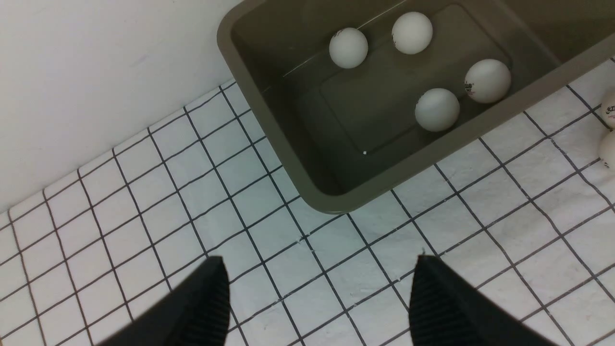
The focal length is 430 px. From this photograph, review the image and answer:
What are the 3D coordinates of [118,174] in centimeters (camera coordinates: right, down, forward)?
(-21.5, -0.5, 49.1)

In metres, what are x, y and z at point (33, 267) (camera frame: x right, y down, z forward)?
(-0.301, 0.098, 0.476)

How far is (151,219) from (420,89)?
1.028 feet

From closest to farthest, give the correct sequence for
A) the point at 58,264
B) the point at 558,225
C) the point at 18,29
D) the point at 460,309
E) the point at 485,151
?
the point at 460,309
the point at 18,29
the point at 558,225
the point at 485,151
the point at 58,264

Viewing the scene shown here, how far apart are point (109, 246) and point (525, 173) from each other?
16.67 inches

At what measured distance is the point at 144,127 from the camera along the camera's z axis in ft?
1.635

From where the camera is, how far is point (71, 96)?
16.35 inches

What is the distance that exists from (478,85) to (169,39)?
0.291 m

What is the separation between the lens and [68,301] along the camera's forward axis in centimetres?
45.4

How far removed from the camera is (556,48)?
1.342 feet

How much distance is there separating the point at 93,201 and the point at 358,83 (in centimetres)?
32.0

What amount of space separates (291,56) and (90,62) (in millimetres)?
195

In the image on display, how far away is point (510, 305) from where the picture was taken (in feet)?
1.199

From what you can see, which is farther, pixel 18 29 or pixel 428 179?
pixel 428 179

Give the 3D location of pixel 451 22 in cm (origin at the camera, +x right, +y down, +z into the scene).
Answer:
(15.2, -16.6, 46.3)

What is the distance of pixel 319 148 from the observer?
44.5 cm

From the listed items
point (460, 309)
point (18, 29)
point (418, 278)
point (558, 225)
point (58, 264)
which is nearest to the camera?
point (460, 309)

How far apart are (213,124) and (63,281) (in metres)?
0.231

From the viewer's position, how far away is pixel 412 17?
43.4cm

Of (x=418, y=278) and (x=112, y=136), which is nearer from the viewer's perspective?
(x=418, y=278)

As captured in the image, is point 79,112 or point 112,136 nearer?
point 79,112

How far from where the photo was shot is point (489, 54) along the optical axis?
0.440m

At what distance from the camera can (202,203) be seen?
1.498 ft
